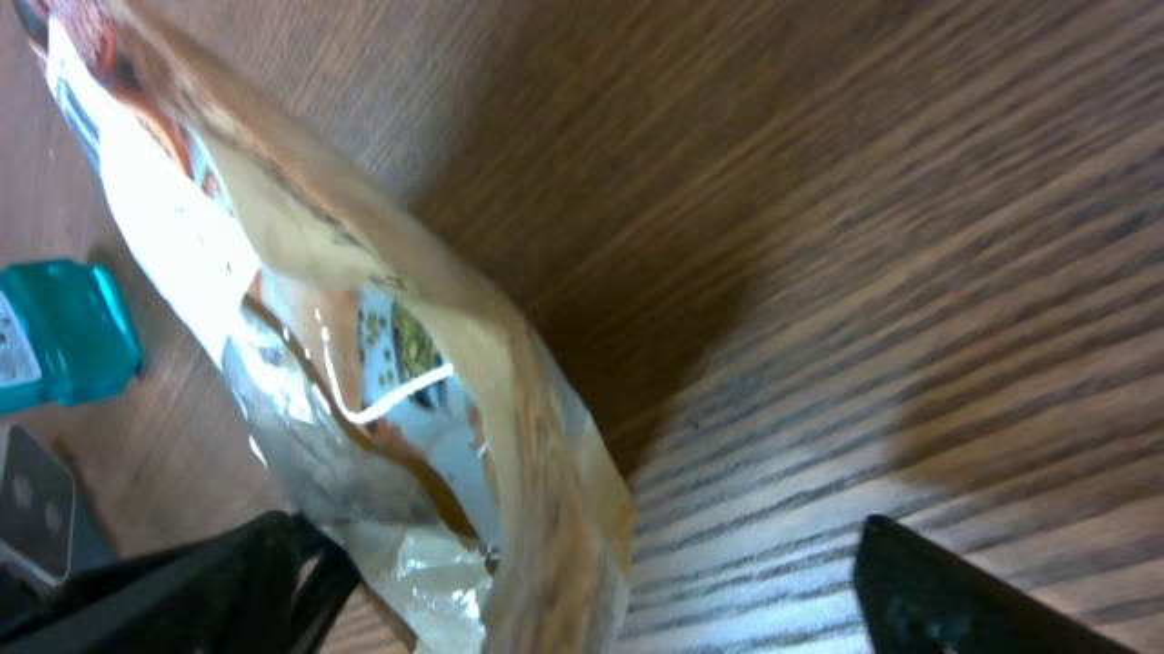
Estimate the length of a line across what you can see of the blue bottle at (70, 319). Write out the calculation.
Physical size ≈ 7.1 cm
Edges: (70, 262), (70, 404)
Size in the image = 404 - 262 = 142 px
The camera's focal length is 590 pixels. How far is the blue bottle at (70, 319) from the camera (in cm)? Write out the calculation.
Depth = focal length × physical size / size in the image = 590 × 7.1 / 142 = 29.5 cm
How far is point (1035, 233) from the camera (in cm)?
8.5
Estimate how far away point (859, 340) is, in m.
0.10
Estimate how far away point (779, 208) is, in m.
0.10
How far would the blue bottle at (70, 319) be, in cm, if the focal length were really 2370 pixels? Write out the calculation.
Depth = focal length × physical size / size in the image = 2370 × 7.1 / 142 = 118.5 cm
